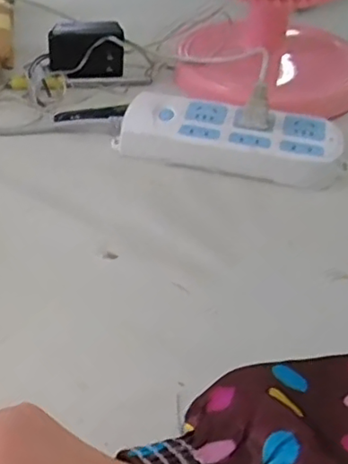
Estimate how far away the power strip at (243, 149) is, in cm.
51.6
